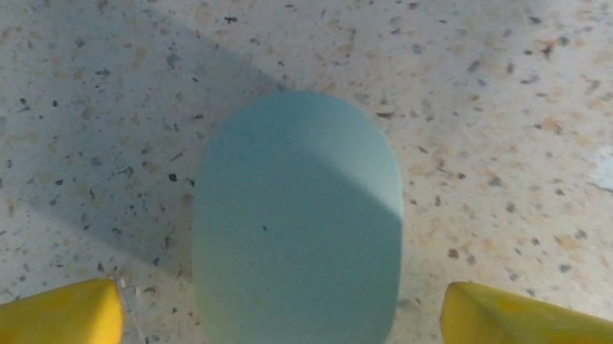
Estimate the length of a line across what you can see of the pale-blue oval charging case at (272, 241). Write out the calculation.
Physical size ≈ 4.0 cm
Edge pixels: (193, 241), (400, 241)
Size in pixels = 400 − 193 = 207 px
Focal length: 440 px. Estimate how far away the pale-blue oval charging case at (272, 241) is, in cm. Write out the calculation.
Distance from the camera = focal length × physical size ÷ size in pixels = 440 × 4.0 ÷ 207 = 8.5 cm
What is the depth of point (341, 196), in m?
0.082
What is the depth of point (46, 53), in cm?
10.8
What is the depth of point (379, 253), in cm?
8.2
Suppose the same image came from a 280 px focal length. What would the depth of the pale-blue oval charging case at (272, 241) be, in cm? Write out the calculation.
Distance from the camera = focal length × physical size ÷ size in pixels = 280 × 4.0 ÷ 207 = 5.4 cm
